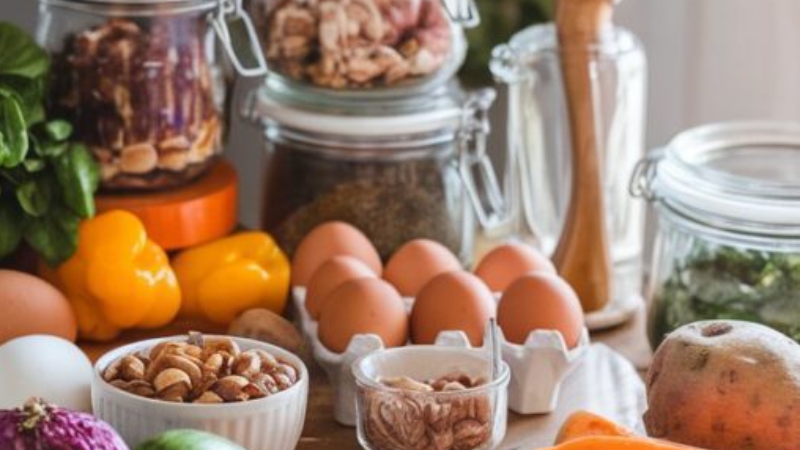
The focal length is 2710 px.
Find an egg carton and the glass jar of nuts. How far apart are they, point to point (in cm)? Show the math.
Egg carton: at (523, 362), depth ≈ 138.0 cm
Glass jar of nuts: at (140, 41), depth ≈ 146.1 cm
Difference across the image ≈ 26.4 cm
Depth difference = 146.1 − 138.0 = 8.1 cm
Total distance = √(difference across the image² + depth difference²) = √(26.4² + 8.1²) = 27.6 cm
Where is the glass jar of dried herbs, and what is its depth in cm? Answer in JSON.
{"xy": [381, 167], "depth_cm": 150.8}
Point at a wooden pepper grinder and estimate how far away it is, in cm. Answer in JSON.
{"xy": [575, 55], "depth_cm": 150.3}
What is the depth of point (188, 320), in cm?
150.3
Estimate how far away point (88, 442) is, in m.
1.227
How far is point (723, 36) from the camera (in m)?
1.950
